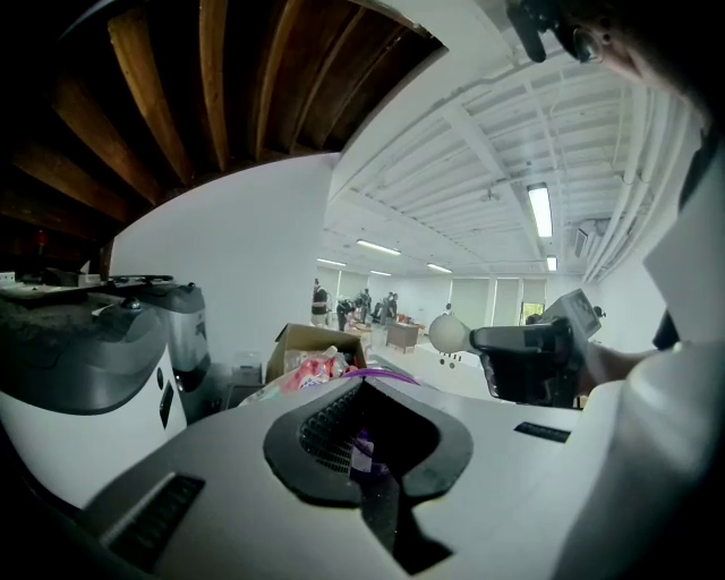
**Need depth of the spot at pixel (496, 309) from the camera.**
4.30 metres.

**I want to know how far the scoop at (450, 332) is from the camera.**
0.19 metres.

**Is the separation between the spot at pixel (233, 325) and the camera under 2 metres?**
Yes.

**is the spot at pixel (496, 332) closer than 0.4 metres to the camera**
Yes.

